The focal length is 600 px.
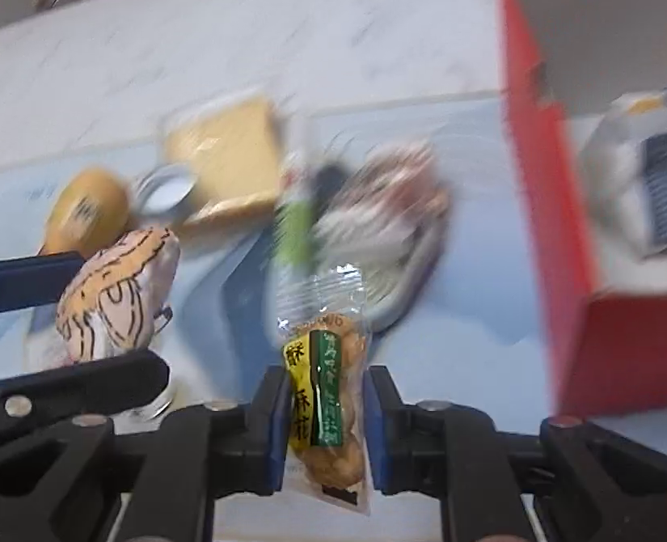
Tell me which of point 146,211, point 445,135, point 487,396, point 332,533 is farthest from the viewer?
point 445,135

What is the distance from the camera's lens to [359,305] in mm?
300

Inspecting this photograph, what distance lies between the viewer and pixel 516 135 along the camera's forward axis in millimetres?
325

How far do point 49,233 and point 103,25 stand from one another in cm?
36.7

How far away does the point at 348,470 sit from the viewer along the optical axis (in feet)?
0.46

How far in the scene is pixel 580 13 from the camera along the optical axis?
298 millimetres

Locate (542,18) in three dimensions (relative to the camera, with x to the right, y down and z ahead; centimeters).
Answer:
(11.9, -14.1, 30.3)

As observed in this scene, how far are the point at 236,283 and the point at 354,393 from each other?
0.685 ft

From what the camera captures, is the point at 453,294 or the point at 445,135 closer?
the point at 453,294

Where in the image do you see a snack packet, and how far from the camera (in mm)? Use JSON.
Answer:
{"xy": [326, 383], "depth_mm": 145}

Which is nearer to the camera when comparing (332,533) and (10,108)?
(332,533)

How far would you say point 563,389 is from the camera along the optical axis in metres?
0.23

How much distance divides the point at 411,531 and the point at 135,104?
408 millimetres

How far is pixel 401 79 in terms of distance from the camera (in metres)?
0.42

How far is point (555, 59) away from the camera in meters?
0.33

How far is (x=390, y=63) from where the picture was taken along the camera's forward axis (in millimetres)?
439

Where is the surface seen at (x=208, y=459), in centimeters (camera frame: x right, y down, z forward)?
(-1.8, 2.7, 8.2)
